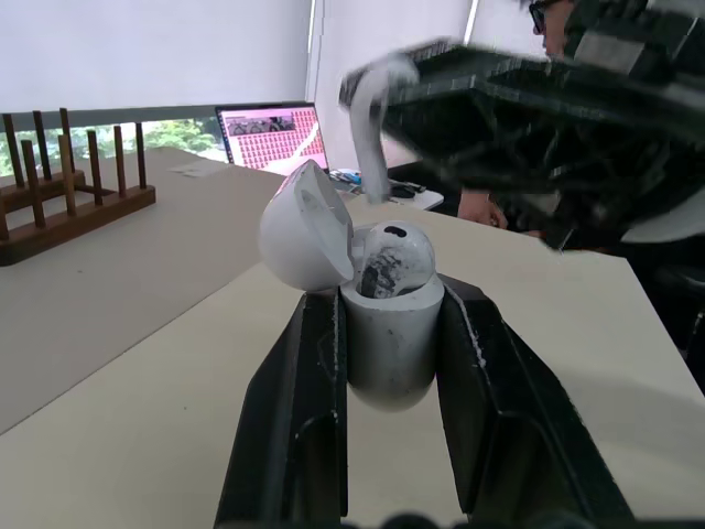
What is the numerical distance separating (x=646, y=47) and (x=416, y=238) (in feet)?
0.255

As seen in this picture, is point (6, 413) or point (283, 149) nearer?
point (6, 413)

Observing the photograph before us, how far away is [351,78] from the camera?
8.9 cm

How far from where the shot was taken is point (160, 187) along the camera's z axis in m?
0.557

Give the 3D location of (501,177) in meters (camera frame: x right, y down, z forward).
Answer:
(0.033, -0.020, 0.097)

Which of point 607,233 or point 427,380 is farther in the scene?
point 607,233

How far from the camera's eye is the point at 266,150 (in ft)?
3.354

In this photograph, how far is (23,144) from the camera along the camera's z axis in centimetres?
35.2

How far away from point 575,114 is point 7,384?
296 millimetres

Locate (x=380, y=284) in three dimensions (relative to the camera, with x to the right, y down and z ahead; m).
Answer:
(0.005, 0.004, 0.082)

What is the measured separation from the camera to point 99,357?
266 mm

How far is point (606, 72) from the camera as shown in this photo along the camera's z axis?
0.095 meters

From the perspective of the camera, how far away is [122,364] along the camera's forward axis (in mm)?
264

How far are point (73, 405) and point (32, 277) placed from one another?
0.525ft

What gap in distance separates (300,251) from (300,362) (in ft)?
0.068

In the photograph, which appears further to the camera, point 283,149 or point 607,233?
point 283,149

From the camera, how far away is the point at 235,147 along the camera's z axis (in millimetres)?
965

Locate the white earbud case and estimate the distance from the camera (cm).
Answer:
(392, 341), 7.9 cm
